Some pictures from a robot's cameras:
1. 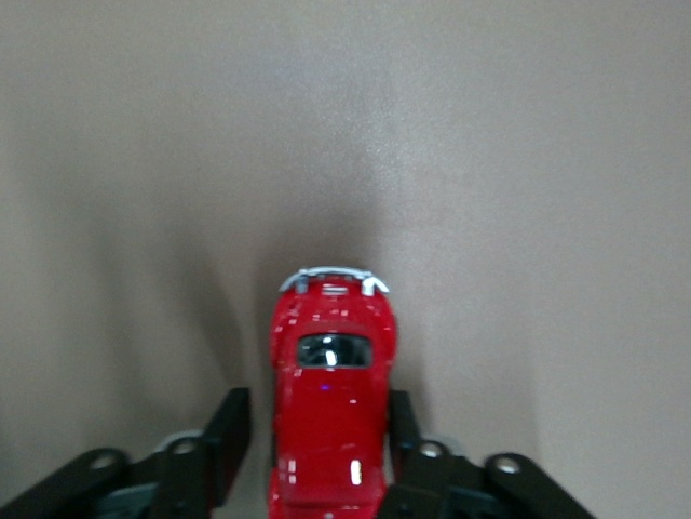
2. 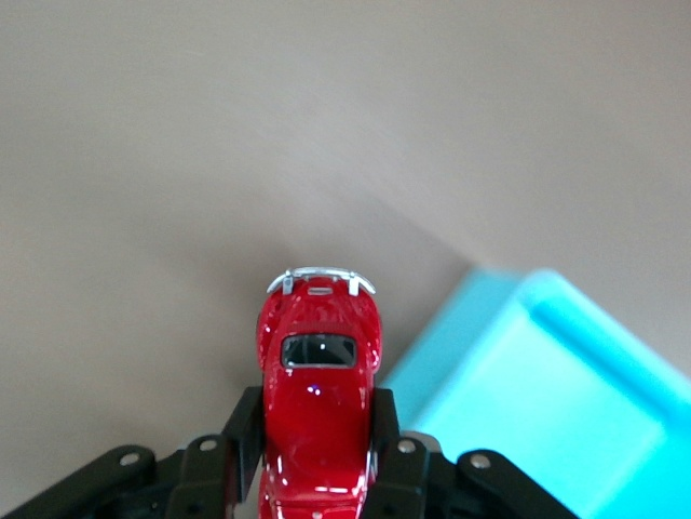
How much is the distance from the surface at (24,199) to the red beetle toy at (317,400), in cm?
Around 28.7 centimeters, point to point.

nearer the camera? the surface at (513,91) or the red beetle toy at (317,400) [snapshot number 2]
The red beetle toy at (317,400) is in front.

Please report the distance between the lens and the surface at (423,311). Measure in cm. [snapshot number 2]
Close to 32.2 centimeters.

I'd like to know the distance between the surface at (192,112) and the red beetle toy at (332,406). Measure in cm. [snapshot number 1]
I get 11.5 centimeters.

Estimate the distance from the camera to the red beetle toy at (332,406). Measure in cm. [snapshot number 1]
Approximately 13.0 centimeters.

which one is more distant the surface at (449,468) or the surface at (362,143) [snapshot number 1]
That would be the surface at (362,143).

